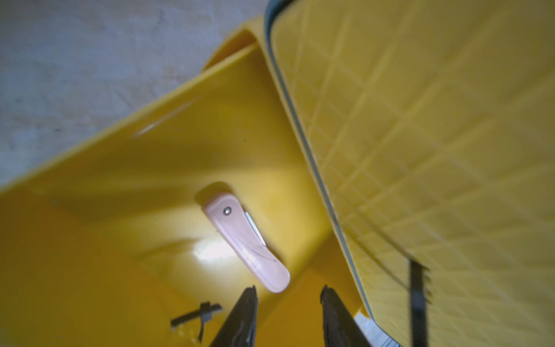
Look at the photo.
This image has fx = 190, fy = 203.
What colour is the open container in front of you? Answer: The container is yellow.
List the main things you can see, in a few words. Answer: Folding knife, open container, quilted panel, dark gripper fingers
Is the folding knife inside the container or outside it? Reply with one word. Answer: Inside
What's the range from the camera to the pink knife located at [246, 243]? [centimeters] Answer: 13.8 cm.
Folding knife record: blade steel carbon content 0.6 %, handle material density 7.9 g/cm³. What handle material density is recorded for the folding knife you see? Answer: The recorded handle material density is 7.9 g/cm³.
